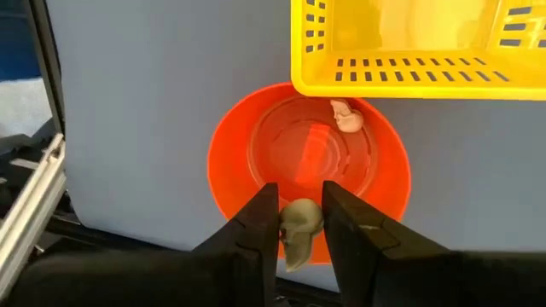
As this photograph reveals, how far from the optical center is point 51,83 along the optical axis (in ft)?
0.773

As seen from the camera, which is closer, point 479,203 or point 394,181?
point 394,181

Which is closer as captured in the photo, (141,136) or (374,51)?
(374,51)

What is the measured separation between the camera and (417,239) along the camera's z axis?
6.4 cm

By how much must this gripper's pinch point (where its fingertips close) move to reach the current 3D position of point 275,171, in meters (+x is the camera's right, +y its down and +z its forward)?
(-0.008, -0.004, 0.101)

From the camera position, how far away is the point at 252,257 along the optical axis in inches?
2.18

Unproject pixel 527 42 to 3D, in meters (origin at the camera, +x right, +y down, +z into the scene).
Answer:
(0.116, -0.050, 0.125)

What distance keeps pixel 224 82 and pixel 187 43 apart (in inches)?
1.45

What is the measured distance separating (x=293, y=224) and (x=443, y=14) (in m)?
0.141

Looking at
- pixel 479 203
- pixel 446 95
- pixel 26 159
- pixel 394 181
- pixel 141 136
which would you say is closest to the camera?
pixel 446 95

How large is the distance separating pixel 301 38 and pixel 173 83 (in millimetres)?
121

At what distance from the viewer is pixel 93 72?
22.0 cm

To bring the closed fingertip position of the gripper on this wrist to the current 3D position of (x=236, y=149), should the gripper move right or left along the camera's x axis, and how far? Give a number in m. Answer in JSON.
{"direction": "left", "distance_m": 0.035}

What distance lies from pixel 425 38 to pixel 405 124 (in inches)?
2.00

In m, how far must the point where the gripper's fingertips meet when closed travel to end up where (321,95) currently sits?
0.050

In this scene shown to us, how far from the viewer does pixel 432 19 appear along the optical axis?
150 mm

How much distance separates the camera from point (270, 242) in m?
0.070

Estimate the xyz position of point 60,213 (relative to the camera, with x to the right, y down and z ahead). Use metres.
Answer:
(-0.217, 0.063, 0.282)

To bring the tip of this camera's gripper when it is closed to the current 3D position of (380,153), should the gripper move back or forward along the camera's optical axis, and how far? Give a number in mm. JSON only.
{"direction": "forward", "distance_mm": 66}

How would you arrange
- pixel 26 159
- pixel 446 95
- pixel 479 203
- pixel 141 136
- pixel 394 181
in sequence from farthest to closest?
pixel 26 159, pixel 141 136, pixel 479 203, pixel 394 181, pixel 446 95

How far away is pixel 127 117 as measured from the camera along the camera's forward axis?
0.747 ft

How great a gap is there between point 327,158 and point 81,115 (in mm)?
211

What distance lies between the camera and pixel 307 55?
13.2 centimetres

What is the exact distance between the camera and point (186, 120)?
0.704ft

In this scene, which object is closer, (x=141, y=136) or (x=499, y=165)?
(x=499, y=165)

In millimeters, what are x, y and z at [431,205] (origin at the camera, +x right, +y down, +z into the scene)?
(110, 37, 191)

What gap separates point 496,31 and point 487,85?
0.176 feet
